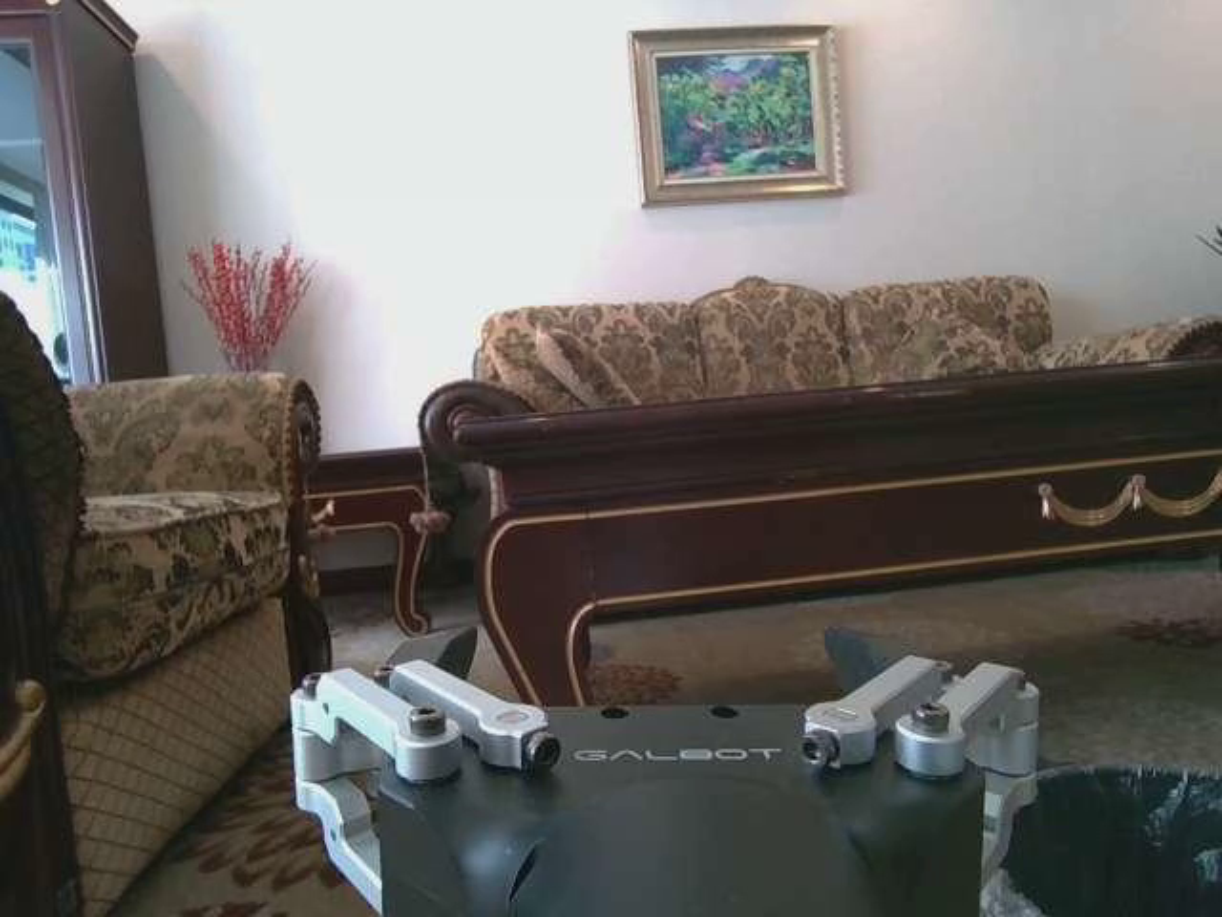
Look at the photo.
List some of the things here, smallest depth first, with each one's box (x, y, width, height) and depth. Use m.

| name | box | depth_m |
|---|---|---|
| black trash bin | [983, 768, 239, 149] | 0.430 |
| patterned sofa | [420, 277, 802, 426] | 0.769 |
| patterned cushion | [57, 491, 231, 189] | 0.807 |
| patterned armchair | [0, 294, 328, 621] | 0.815 |
| patterned cushion | [69, 373, 244, 129] | 1.300 |
| wooden side table | [307, 449, 125, 185] | 1.973 |
| patterned cushion | [1035, 317, 187, 52] | 2.021 |
| patterned cushion | [535, 329, 105, 80] | 2.050 |
| dark wooden cabinet | [0, 0, 166, 382] | 2.277 |
| patterned cushion | [475, 302, 228, 111] | 2.531 |
| patterned cushion | [842, 277, 208, 109] | 2.558 |
| patterned cushion | [693, 277, 157, 120] | 2.580 |
| red branch decoration | [183, 241, 132, 130] | 2.594 |
| framed landscape painting | [630, 25, 214, 181] | 2.838 |

